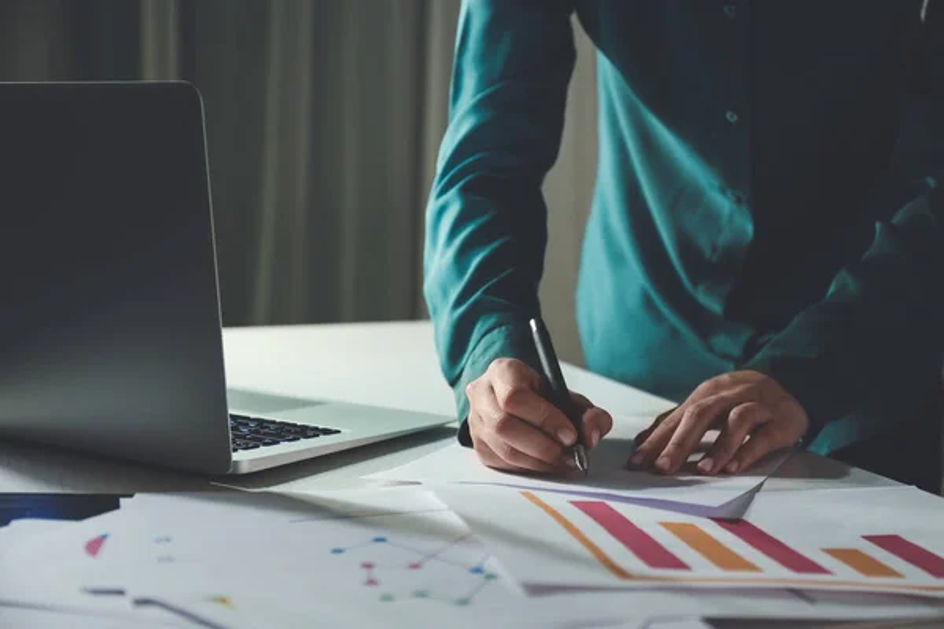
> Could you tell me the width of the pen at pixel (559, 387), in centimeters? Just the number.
1
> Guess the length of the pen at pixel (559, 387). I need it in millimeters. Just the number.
127
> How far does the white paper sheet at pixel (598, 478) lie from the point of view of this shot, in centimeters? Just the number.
123
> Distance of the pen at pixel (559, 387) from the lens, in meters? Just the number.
1.28
